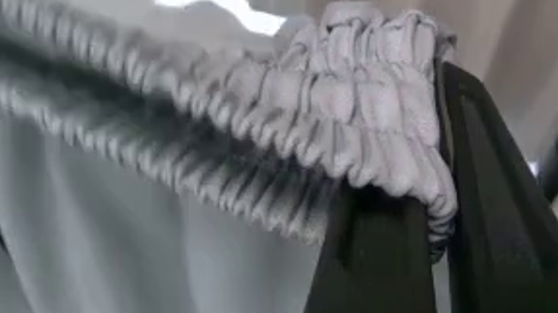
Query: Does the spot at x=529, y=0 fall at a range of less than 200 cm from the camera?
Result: yes
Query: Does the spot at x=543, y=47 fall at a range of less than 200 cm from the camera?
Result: yes
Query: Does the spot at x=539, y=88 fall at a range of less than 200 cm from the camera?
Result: yes
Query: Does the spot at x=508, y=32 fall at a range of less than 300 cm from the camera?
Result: yes
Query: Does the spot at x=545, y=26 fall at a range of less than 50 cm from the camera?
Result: no
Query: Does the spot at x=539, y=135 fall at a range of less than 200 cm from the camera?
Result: yes
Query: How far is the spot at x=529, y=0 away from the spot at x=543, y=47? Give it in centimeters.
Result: Around 11 cm, point to point.
